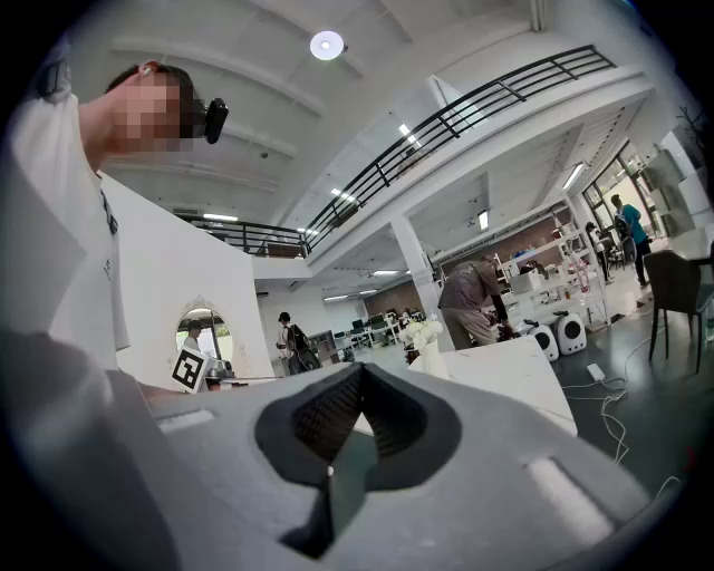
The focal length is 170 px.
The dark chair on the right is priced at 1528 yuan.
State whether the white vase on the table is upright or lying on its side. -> Upright
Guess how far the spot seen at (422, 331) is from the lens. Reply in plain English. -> The z-distance from the camera to the spot seen at (422, 331) is 0.52 m.
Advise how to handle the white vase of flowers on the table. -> Grip it gently, keep it upright
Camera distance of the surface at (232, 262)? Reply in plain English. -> The surface at (232, 262) is at a depth of 1.39 m.
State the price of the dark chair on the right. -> 1528 yuan
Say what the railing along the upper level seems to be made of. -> Black-painted metal
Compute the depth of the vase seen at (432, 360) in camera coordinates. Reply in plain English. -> The distance from the camera to the vase seen at (432, 360) is 0.50 m.
